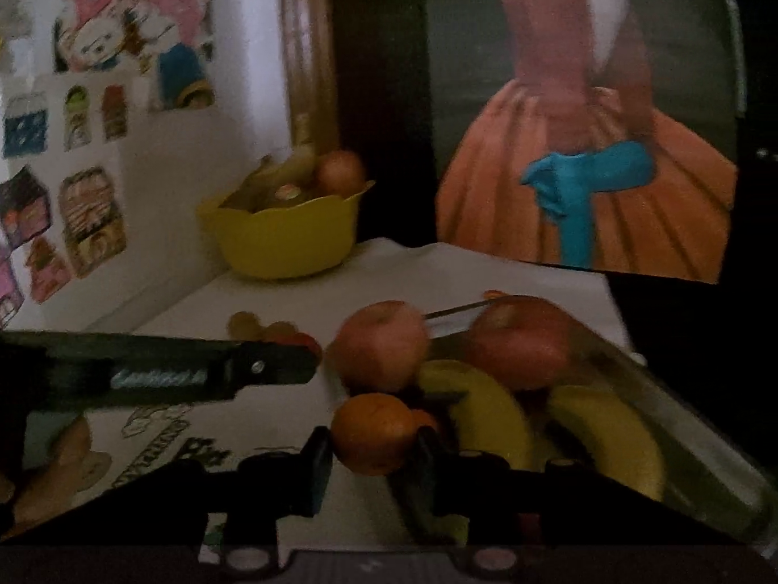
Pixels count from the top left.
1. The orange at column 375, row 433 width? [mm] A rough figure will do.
About 29 mm.
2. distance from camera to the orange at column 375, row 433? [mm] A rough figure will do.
136 mm from the camera.
